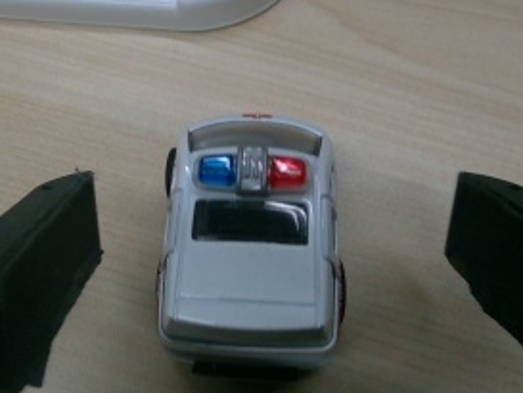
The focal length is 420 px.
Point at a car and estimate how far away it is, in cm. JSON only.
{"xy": [250, 250], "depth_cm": 9.0}
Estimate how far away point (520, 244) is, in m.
0.07
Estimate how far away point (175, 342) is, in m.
0.09
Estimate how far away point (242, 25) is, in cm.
14.7
